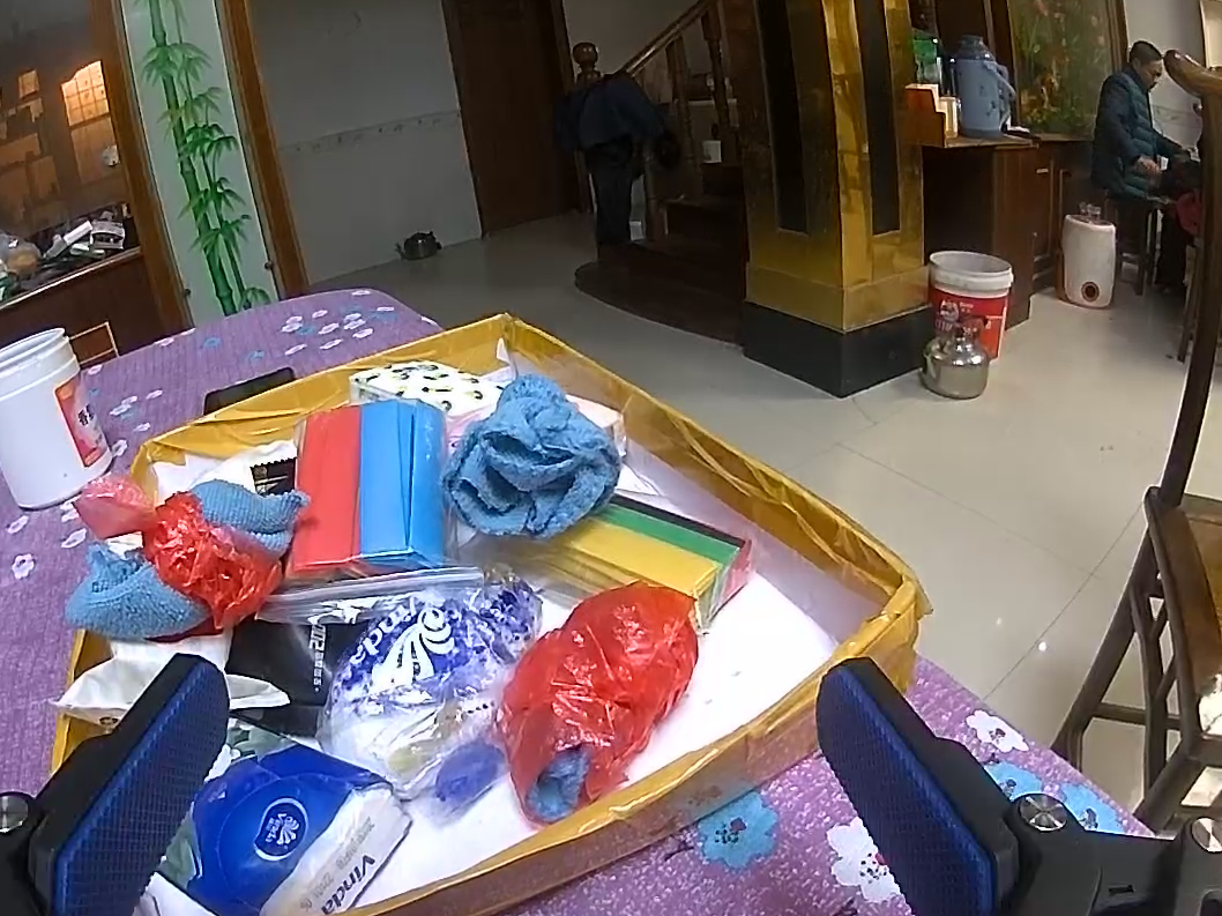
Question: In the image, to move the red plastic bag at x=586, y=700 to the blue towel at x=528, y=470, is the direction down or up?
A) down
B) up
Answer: B

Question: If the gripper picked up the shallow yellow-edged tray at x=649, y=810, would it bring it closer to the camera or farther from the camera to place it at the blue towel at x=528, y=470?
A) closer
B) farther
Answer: B

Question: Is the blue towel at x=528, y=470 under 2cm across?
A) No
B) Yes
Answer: A

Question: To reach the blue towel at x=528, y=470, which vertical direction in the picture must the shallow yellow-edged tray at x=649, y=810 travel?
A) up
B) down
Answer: A

